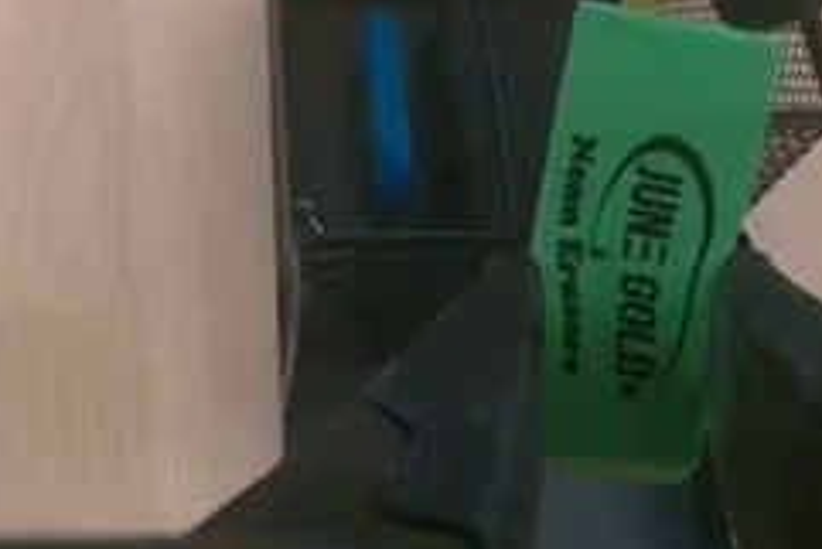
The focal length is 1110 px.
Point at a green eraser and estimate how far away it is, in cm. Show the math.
Position in the image: (629, 233)
Edges: (591, 469), (681, 18)
Span in the image = sqrt((681 - 591)^2 + (469 - 18)^2) = 460 px
True span ≈ 4.1 cm
Depth = focal length * true span / span in the image = 1110 * 4.1 / 460 = 9.9 cm
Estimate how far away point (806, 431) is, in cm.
7.7
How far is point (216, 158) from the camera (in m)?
0.284
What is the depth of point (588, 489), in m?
0.261
